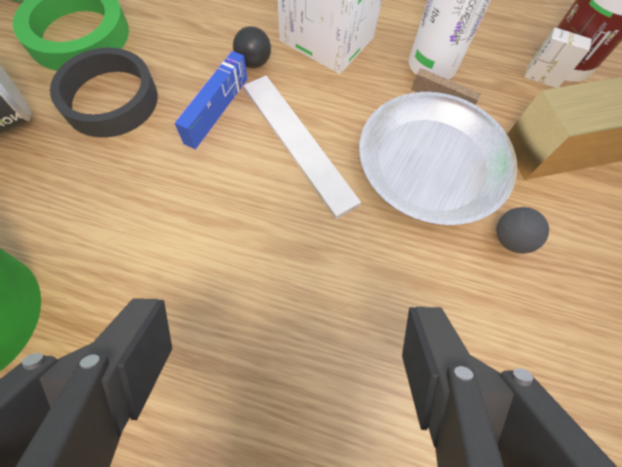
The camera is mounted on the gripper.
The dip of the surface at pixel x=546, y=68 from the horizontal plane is 90°.
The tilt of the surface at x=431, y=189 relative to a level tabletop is 0°.
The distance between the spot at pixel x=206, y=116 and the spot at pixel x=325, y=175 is 0.125 meters.
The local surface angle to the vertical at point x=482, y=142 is 56°.
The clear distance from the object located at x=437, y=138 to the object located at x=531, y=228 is 0.006 meters.
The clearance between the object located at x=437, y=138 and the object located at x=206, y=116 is 0.137 meters.
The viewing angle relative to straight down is 24°.
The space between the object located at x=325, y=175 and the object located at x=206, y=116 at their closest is 0.004 meters.
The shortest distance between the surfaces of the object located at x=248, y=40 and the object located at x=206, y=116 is 0.005 meters.
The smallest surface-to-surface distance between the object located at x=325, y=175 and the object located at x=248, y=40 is 0.012 meters.
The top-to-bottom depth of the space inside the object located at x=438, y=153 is 0.016 meters.
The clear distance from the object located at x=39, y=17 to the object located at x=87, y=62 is 0.004 meters.
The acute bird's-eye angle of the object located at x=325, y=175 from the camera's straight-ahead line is 36°.
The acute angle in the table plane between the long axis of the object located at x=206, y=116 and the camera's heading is 22°.
